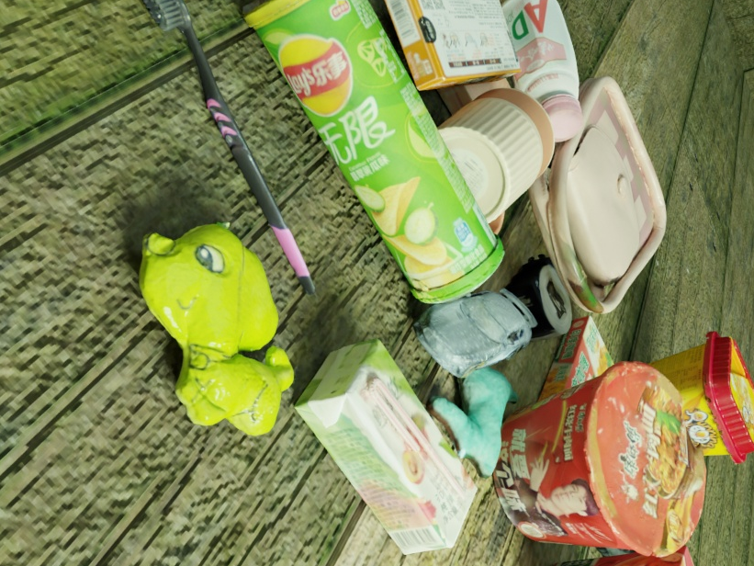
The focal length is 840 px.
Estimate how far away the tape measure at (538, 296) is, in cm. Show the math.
Edges: (526, 261), (564, 334)
Actual size ≈ 7.2 cm
Size in the image = sqrt((564 - 526)^2 + (334 - 261)^2) = 82 px
Depth = focal length * actual size / size in the image = 840 * 7.2 / 82 = 73.8 cm
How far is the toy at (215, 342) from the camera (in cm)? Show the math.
Edges: (186, 231), (254, 436)
Actual size ≈ 10.4 cm
Size in the image = sqrt((254 - 186)^2 + (436 - 231)^2) = 216 px
Depth = focal length * actual size / size in the image = 840 * 10.4 / 216 = 40.4 cm
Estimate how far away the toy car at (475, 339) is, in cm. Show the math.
Edges: (426, 351), (527, 307)
Actual size ≈ 8.0 cm
Size in the image = sqrt((527 - 426)^2 + (351 - 307)^2) = 110 px
Depth = focal length * actual size / size in the image = 840 * 8.0 / 110 = 61.1 cm
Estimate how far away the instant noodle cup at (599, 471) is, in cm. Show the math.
Edges: (493, 472), (706, 472)
Actual size ≈ 15.8 cm
Size in the image = 706 - 493 = 213 px
Depth = focal length * actual size / size in the image = 840 * 15.8 / 213 = 62.3 cm
